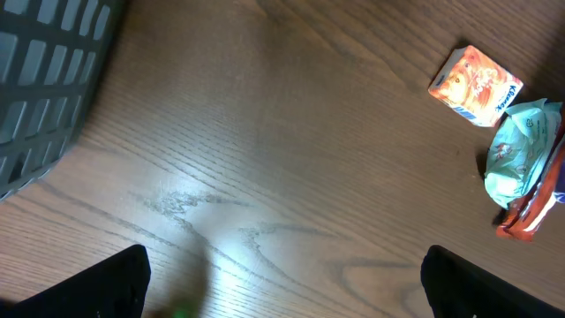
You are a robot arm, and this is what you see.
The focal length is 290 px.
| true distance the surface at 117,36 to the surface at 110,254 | 9.0 in |
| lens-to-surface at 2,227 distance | 11.7 in |
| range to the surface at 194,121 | 11.5 in |
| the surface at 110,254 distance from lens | 12.4 in |
